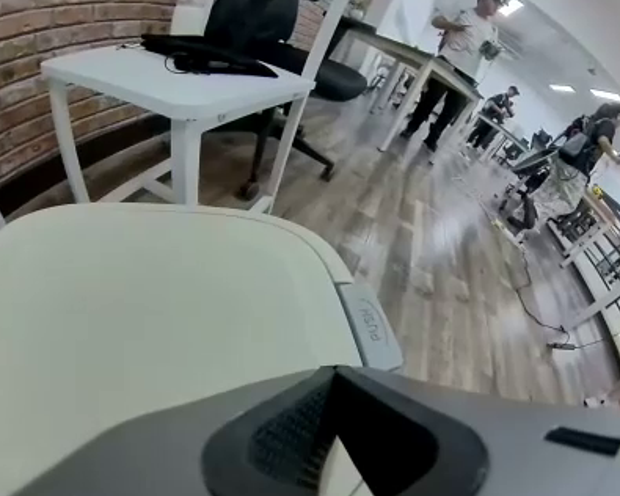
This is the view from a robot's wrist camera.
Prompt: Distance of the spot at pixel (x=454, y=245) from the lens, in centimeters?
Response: 108.3

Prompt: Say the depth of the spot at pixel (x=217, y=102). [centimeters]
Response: 22.8

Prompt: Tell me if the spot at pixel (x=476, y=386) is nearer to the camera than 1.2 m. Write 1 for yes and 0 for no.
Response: 1

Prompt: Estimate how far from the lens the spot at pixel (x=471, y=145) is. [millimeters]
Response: 4109

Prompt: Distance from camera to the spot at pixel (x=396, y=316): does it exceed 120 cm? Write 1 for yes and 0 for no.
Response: 0

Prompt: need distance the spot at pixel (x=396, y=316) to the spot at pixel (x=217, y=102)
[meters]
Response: 0.672

